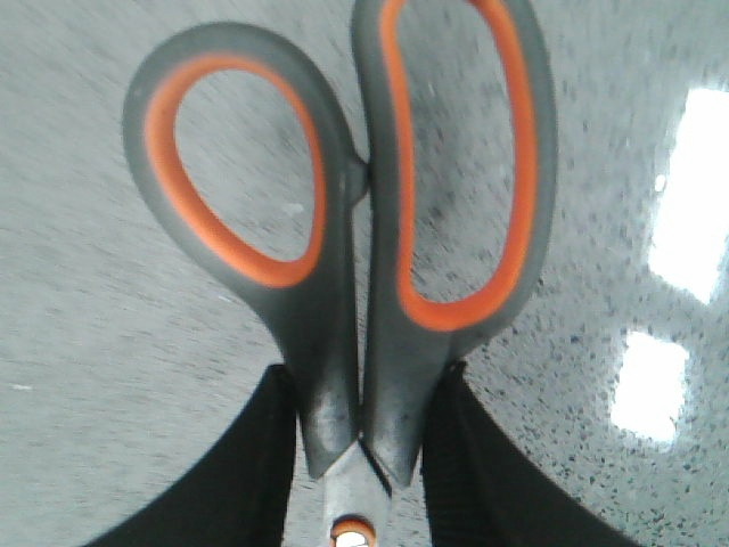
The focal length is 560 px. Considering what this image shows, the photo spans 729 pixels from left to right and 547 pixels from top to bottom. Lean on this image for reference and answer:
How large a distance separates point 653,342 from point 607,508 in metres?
0.072

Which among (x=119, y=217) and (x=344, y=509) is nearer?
(x=344, y=509)

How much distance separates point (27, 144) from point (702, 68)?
11.83 inches

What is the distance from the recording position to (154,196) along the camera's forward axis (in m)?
0.104

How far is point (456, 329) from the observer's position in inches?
4.26

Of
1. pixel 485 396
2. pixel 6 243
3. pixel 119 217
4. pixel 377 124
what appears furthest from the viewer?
pixel 6 243

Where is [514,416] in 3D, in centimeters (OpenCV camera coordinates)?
(6.2, 6.9, 23.4)

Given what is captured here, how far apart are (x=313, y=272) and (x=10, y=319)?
0.277m

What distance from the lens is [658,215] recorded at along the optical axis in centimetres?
20.6

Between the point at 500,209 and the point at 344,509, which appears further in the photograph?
the point at 500,209

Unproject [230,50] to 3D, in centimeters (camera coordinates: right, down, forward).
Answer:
(-2.3, -3.4, 9.6)

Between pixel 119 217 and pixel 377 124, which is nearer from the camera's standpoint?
pixel 377 124

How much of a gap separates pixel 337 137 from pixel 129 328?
0.751ft

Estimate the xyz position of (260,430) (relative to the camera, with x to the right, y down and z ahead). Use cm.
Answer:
(-1.6, 2.8, 8.8)

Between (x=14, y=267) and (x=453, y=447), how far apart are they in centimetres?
29.3

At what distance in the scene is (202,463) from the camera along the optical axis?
77 mm

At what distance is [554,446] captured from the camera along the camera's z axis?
23.1 cm

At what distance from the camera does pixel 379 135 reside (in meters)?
0.098

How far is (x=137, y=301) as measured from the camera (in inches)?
11.10

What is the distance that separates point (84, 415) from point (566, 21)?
0.298 m

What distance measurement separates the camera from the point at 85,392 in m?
0.301

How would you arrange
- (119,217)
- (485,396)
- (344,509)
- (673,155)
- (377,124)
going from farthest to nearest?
(119,217) > (485,396) > (673,155) > (344,509) > (377,124)

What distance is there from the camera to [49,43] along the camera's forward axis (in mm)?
272
